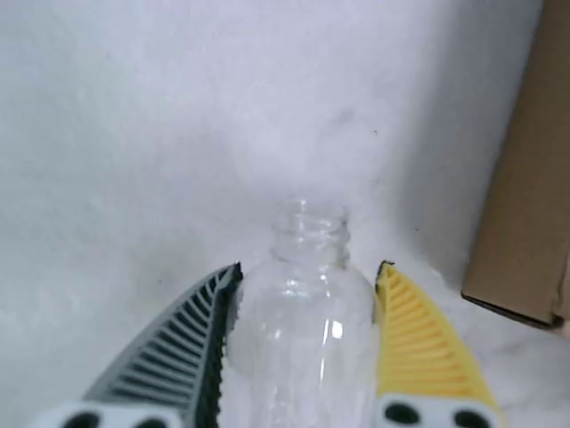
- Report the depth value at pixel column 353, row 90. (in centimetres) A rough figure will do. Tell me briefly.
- The depth of pixel column 353, row 90 is 16 centimetres.
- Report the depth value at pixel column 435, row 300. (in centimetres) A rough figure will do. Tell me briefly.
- The depth of pixel column 435, row 300 is 16 centimetres.
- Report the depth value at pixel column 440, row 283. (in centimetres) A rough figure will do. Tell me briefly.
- The depth of pixel column 440, row 283 is 16 centimetres.
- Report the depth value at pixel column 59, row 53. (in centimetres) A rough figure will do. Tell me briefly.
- The depth of pixel column 59, row 53 is 15 centimetres.
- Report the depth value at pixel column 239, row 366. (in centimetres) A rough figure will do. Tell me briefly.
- The depth of pixel column 239, row 366 is 11 centimetres.
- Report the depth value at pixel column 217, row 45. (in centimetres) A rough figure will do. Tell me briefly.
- The depth of pixel column 217, row 45 is 16 centimetres.
